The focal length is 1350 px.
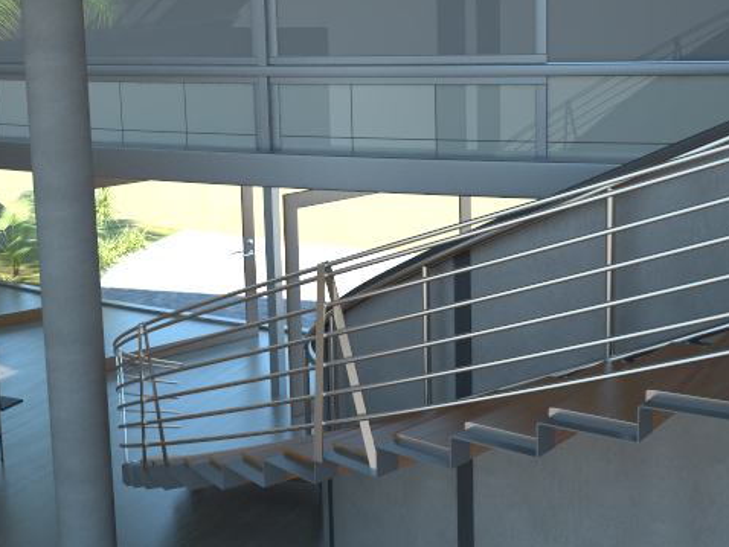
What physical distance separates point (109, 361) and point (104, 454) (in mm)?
4729

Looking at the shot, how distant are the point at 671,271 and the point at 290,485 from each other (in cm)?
528

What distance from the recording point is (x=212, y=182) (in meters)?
12.0

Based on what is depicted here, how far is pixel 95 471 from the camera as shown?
8558 millimetres

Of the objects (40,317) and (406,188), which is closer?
(406,188)

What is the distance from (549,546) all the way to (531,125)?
5281 millimetres

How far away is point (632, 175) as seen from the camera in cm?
427

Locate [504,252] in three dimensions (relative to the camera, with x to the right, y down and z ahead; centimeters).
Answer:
(63, -10, 626)

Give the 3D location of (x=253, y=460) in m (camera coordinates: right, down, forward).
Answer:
(-0.49, 0.83, 6.02)

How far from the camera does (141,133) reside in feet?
41.4

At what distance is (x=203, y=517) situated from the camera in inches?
385

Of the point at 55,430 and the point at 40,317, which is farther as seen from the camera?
the point at 40,317

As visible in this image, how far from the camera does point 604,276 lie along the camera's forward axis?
5.88 meters

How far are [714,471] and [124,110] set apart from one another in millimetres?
8163

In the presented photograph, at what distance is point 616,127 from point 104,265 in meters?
5.12

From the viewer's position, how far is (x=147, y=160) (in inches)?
483

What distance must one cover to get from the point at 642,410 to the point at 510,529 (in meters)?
2.23

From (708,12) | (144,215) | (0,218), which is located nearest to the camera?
(708,12)

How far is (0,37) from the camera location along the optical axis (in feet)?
43.6

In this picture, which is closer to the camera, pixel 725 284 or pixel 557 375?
pixel 725 284

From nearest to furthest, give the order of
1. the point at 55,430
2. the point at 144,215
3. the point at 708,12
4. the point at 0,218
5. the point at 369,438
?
the point at 369,438, the point at 55,430, the point at 708,12, the point at 144,215, the point at 0,218

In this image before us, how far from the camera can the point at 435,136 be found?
1134 centimetres

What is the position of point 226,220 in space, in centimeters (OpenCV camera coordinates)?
(-142, -55, 1392)
